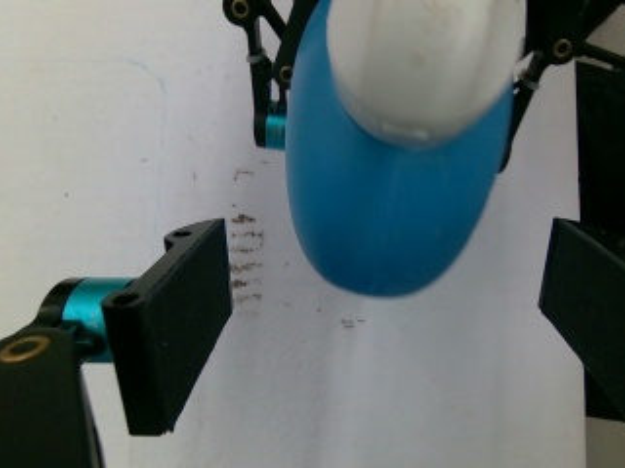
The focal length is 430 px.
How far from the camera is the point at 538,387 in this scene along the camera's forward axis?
0.27 metres

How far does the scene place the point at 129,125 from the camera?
0.32 m

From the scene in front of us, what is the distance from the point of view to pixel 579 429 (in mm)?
269

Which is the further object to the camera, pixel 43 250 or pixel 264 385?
pixel 43 250

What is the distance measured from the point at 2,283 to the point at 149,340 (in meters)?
0.31

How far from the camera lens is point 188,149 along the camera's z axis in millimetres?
314

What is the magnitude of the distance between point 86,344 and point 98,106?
29.5 cm

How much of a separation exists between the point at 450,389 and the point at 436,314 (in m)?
0.05

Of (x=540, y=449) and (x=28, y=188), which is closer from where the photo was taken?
(x=540, y=449)

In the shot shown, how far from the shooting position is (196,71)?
0.32 m

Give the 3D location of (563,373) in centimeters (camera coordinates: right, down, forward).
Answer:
(17.1, 9.5, 27.3)

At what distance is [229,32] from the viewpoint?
0.32m

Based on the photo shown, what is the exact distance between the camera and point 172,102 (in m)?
0.32

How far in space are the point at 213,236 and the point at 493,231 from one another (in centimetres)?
23.9

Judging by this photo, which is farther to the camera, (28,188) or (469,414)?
(28,188)

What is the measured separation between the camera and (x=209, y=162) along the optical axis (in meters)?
0.31

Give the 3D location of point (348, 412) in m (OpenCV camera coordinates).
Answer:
(0.025, 0.121, 0.285)
